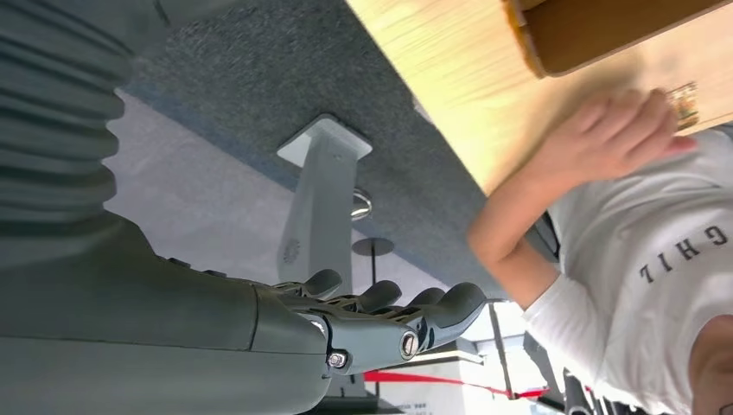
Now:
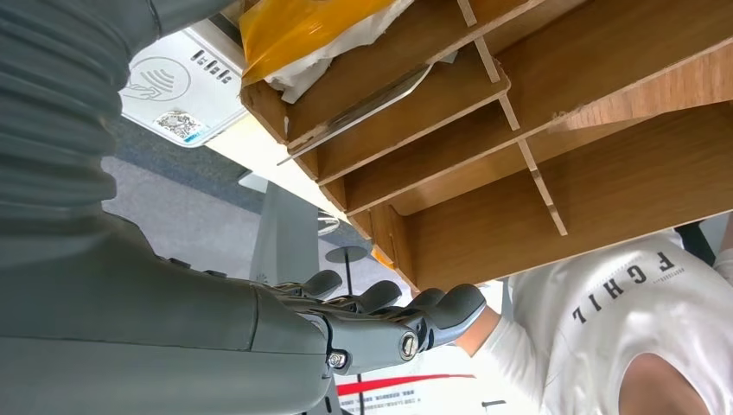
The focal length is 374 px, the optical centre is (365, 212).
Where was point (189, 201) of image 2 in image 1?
[227, 169]
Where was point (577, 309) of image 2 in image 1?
[645, 268]
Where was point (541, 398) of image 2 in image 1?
[602, 356]
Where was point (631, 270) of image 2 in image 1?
[709, 231]
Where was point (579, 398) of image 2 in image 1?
[644, 358]
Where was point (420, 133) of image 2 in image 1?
out of view
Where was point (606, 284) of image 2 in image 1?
[679, 245]
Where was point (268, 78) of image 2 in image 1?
out of view
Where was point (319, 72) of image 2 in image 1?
out of view
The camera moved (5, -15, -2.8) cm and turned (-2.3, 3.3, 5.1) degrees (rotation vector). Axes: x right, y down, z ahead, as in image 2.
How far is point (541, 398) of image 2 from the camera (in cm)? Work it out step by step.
Same point in image 1: (602, 356)
Lens distortion: small
Without the rotation = (602, 356) rotated by (2.3, -3.3, -5.1) degrees = (581, 315)
Shift in y = 315 - 398 = -83 px
Pixels from centre = 315 - 212 = 103 px
Depth = (focal length × move down - pixels from centre × move ahead) / shift = (374 × (-15) - 103 × (-2.8)) / (-83) = (-5610 - (-288.4)) / (-83) = -5321.6 / (-83) = 64.1 cm
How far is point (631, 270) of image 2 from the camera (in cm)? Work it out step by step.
Same point in image 1: (709, 231)
Lens distortion: small
Without the rotation = (709, 231) rotated by (2.3, -3.3, -5.1) degrees = (671, 187)
Shift in y = 187 - 270 = -83 px
Pixels from centre = 187 - 212 = -25 px
Depth = (focal length × move down - pixels from centre × move ahead) / shift = (374 × (-15) - (-25) × (-2.8)) / (-83) = (-5610 - 70) / (-83) = -5680 / (-83) = 68.4 cm
